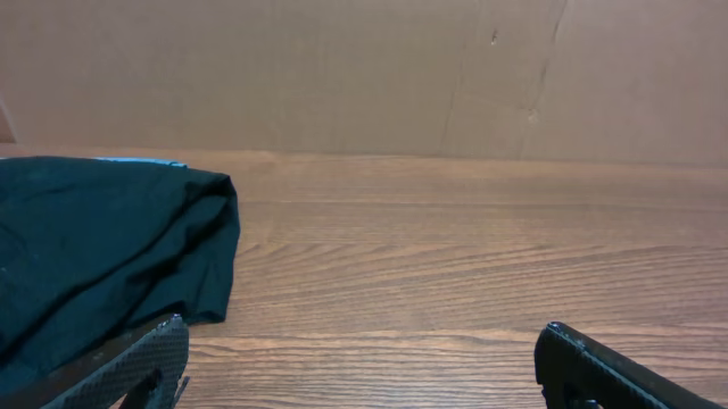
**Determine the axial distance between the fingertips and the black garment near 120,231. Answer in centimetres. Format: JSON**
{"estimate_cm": 18.9}

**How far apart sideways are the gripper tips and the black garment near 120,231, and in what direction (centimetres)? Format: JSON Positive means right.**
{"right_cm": -20.0}

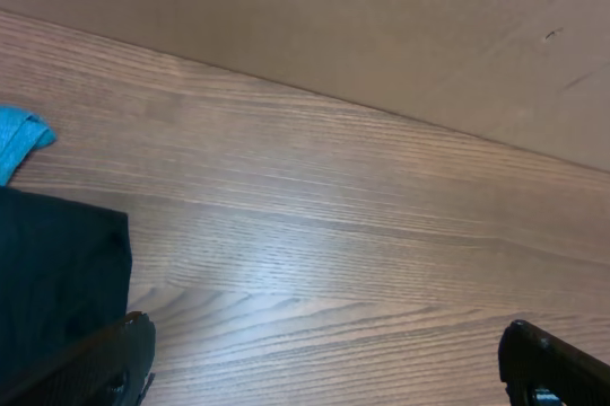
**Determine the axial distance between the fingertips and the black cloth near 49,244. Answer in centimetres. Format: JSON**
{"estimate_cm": 16.5}

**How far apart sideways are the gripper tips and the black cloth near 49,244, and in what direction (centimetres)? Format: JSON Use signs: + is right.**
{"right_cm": -21.5}

